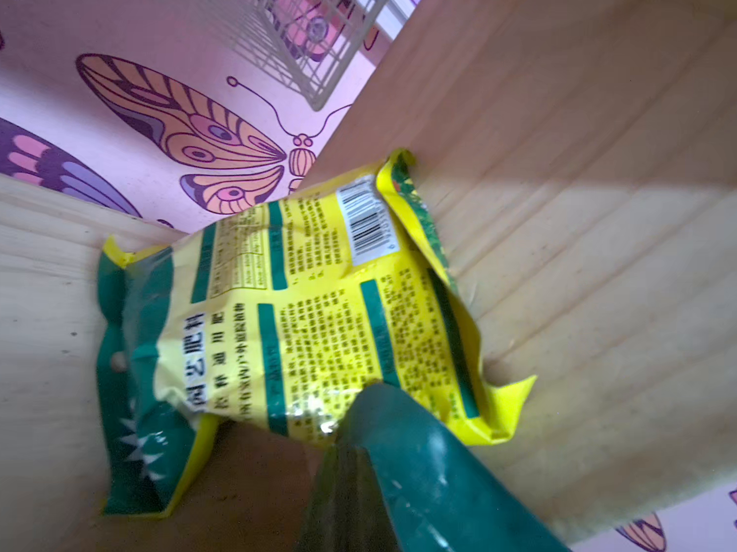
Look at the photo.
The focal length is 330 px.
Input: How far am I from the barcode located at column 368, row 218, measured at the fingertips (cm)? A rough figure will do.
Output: 8 cm.
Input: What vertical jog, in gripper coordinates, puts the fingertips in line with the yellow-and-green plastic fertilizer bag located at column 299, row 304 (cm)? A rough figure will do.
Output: Up by 3 cm.
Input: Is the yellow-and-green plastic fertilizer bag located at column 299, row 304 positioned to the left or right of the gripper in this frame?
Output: Left.
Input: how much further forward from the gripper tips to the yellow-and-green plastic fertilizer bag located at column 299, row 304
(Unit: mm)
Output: 37 mm.
